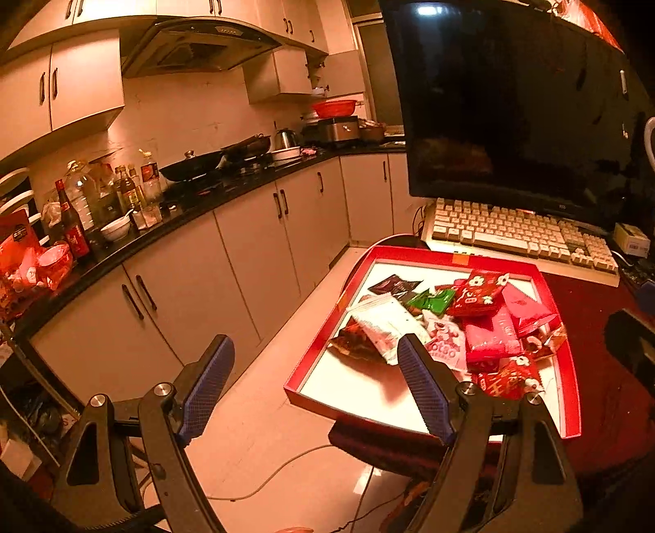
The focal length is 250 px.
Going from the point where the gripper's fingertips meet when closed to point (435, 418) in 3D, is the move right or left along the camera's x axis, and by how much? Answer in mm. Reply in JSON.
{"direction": "right", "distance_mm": 40}

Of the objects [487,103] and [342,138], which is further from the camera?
[342,138]

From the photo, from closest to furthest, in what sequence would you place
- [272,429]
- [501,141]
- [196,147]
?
[501,141]
[272,429]
[196,147]

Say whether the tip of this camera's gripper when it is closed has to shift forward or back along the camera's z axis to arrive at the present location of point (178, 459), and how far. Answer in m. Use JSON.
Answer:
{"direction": "back", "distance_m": 0.089}

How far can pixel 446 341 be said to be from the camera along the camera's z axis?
7.40 inches

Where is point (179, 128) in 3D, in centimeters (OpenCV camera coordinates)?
(-75.8, -78.3, 109.6)

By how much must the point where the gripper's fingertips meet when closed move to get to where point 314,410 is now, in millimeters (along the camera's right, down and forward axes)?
(0, 79, 51)

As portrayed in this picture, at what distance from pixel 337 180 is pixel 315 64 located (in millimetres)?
1254

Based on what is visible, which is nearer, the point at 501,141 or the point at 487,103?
the point at 487,103

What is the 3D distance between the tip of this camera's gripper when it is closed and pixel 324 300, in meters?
1.370

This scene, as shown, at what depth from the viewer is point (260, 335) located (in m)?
1.171

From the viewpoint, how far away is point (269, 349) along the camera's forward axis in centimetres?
121.0

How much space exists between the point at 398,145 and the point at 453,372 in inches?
66.18

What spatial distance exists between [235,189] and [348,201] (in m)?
1.081

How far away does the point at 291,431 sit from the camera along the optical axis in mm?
814

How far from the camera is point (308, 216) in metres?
1.402

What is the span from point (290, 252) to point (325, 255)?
40.3 centimetres

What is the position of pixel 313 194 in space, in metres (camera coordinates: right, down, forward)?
(-0.008, -0.430, 1.421)

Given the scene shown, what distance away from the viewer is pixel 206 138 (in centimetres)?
128.1

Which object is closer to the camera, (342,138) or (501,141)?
(501,141)

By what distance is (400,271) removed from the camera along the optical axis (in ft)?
1.131

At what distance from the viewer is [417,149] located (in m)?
0.428

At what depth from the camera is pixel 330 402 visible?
0.635 feet

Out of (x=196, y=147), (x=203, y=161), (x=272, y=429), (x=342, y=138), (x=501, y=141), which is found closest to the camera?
(x=501, y=141)

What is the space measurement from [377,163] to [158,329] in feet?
5.120

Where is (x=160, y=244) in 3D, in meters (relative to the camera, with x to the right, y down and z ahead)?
(-0.474, -0.076, 0.668)

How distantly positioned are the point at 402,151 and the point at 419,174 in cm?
118.7
